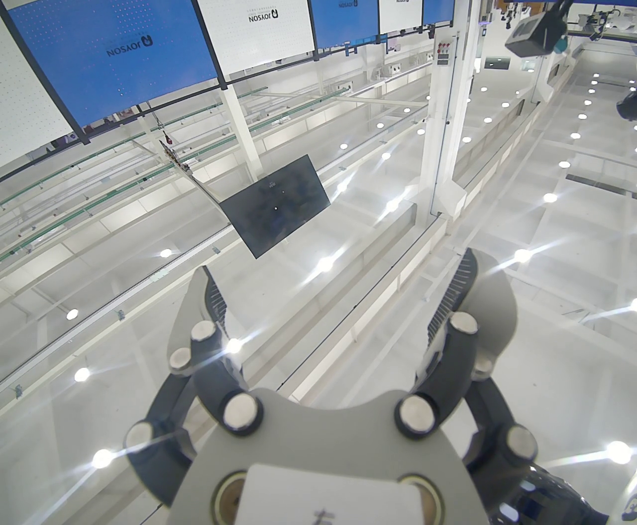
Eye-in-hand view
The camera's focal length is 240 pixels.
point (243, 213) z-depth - 2.89m
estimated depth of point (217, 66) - 2.35m
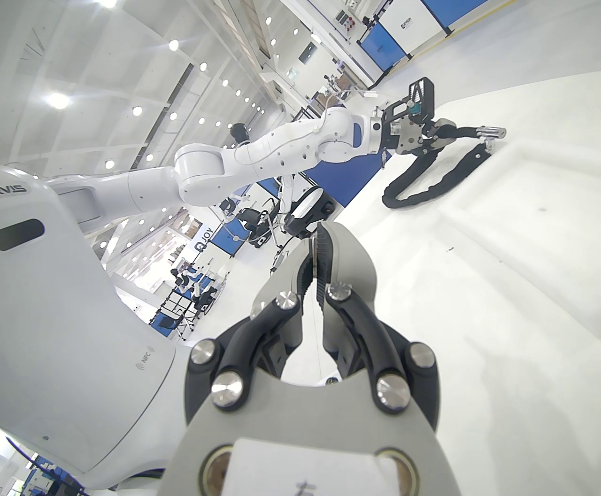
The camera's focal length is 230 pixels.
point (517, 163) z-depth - 0.32m
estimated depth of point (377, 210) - 0.60m
